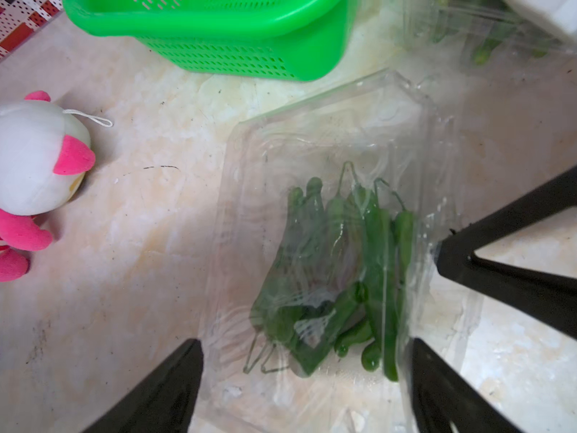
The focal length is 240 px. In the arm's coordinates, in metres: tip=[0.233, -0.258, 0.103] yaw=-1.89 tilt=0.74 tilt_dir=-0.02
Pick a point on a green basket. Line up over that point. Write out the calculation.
Green basket: pixel (208, 35)
Going straight down, the gripper lands at: (325, 320)
Error right in the image ≈ -0.057 m
Error up in the image ≈ 0.162 m
Image right, in the arm's axes = (cos(yaw), sin(yaw)) = (cos(-1.89), sin(-1.89)) = (-0.314, -0.949)
Image up, in the arm's axes = (-sin(yaw), cos(yaw)) = (0.949, -0.314)
Move = error right · image right + error up · image up = -0.057 · (-0.314, -0.949) + 0.162 · (0.949, -0.314) = (0.172, 0.003) m
Target = tip + move = (0.233, -0.258) + (0.172, 0.003) = (0.405, -0.255) m
Length of the move = √(0.172² + 0.003²) = 0.172 m
Already lined up (within 0.02 m)? 0.172 ≥ 0.02, so no
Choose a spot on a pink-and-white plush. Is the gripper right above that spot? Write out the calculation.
Pink-and-white plush: pixel (31, 160)
Going straight down, the gripper lands at: (325, 320)
Error right in the image ≈ -0.275 m
Error up in the image ≈ 0.128 m
Image right, in the arm's axes = (cos(yaw), sin(yaw)) = (cos(-1.89), sin(-1.89)) = (-0.314, -0.949)
Image up, in the arm's axes = (-sin(yaw), cos(yaw)) = (0.949, -0.314)
Move = error right · image right + error up · image up = -0.275 · (-0.314, -0.949) + 0.128 · (0.949, -0.314) = (0.208, 0.221) m
Target = tip + move = (0.233, -0.258) + (0.208, 0.221) = (0.441, -0.037) m
Length of the move = √(0.208² + 0.221²) = 0.303 m
Lined up (within 0.02 m)? 0.303 ≥ 0.02, so no
